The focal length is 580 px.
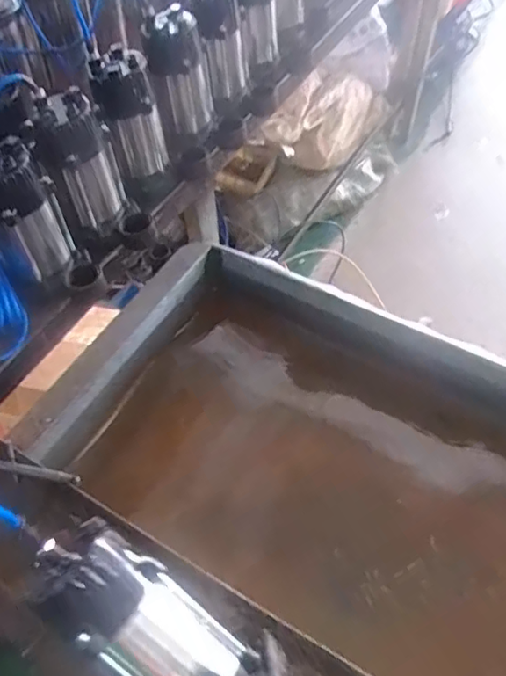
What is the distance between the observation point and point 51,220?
0.776 meters

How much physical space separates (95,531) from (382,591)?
1.535 ft

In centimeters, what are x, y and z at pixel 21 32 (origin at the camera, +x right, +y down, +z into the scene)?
(-39.2, -51.4, 98.7)

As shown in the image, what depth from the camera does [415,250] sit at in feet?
6.221

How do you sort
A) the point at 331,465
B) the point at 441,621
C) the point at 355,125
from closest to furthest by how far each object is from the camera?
1. the point at 441,621
2. the point at 331,465
3. the point at 355,125

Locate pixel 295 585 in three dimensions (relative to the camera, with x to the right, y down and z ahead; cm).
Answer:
(6.0, 34.7, 79.3)

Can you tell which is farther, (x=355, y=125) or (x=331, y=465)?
(x=355, y=125)

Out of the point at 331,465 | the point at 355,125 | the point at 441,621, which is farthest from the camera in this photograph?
the point at 355,125

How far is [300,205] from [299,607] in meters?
1.323

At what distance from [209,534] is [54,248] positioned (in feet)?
1.551

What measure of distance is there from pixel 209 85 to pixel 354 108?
0.952 meters

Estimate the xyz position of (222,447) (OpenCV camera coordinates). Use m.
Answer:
(-0.047, 0.170, 0.875)

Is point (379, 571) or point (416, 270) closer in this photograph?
point (379, 571)

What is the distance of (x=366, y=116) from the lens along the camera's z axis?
186.1 centimetres

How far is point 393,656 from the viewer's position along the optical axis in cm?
73.0

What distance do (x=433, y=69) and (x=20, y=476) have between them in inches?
86.94

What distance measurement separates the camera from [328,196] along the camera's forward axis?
179.0 cm

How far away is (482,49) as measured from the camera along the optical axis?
2.383m

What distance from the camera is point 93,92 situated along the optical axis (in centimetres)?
81.7

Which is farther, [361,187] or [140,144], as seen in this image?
[361,187]

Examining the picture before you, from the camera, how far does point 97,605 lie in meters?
0.424

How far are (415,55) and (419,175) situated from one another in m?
0.364

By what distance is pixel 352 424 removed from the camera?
0.858m
